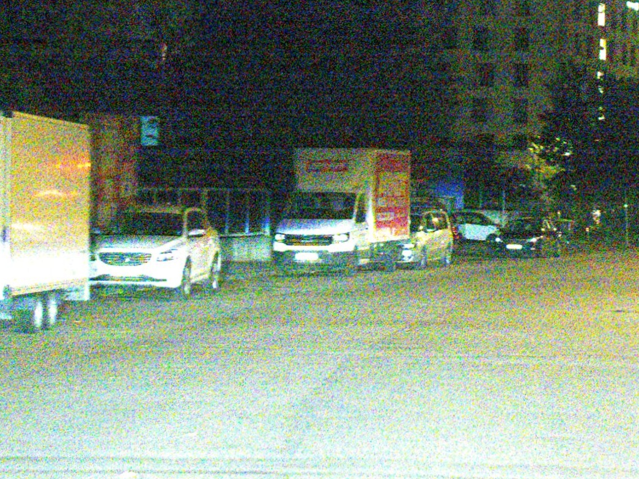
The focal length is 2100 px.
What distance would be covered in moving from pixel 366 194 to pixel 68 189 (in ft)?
84.9

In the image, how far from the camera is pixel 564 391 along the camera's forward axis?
751 inches

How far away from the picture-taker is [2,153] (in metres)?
23.7

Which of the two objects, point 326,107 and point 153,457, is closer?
point 153,457

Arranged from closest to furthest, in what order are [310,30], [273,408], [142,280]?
1. [273,408]
2. [142,280]
3. [310,30]

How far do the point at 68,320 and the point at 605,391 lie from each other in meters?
10.4

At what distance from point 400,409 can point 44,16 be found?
2042 cm

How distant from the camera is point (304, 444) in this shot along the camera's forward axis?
558 inches

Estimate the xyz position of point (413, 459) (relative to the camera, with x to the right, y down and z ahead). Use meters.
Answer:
(0.60, 1.40, 13.39)

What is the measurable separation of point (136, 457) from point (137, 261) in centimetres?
2306

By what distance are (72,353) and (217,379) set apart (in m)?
3.92

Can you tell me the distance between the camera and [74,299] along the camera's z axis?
91.1ft

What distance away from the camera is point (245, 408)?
1688cm

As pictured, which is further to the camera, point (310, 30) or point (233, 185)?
point (310, 30)

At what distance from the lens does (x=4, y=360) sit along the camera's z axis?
2186cm

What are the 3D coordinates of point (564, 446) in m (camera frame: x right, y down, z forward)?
(1.68, 1.42, 14.38)

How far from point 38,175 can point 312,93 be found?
125ft

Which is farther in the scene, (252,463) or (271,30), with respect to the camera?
(271,30)

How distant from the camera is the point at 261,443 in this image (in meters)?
14.2

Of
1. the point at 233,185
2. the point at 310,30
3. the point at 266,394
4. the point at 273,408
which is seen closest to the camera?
the point at 273,408

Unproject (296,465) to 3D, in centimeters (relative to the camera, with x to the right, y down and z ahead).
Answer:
(-14, 141, 1312)

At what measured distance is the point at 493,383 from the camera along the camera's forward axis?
19.9m

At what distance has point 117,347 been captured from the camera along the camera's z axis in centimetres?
2468
